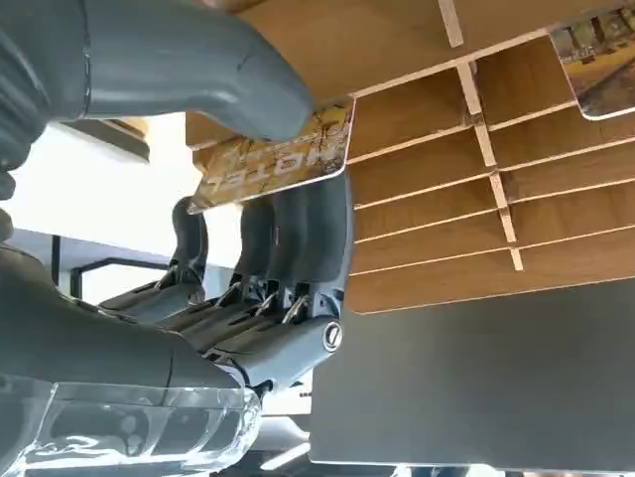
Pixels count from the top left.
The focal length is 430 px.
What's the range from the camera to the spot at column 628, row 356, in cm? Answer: 26.2 cm.
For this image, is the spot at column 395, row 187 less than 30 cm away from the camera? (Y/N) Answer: Y.
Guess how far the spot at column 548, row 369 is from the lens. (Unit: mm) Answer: 278 mm.
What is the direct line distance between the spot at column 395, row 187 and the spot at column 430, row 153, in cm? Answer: 1.9 cm.
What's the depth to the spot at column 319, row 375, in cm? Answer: 35.3 cm.
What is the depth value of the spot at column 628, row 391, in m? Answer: 0.255 m.
